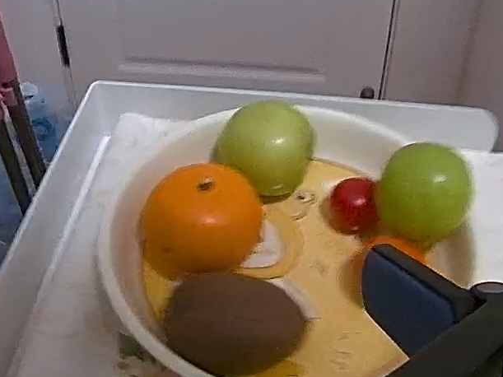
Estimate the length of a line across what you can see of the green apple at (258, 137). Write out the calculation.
Physical size ≈ 5.3 cm
Edge pixels: (232, 117), (306, 172)
Size in pixels = sqrt((306 - 232)^2 + (172 - 117)^2) = 92 px
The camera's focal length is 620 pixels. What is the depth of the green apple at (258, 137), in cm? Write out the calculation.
Depth = focal length * physical size / size in pixels = 620 * 5.3 / 92 = 35.7 cm
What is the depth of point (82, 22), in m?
1.449
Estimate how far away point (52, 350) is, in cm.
28.5
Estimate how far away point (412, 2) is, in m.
1.254
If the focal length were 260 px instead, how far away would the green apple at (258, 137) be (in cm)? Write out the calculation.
Depth = focal length * physical size / size in pixels = 260 * 5.3 / 92 = 15.0 cm
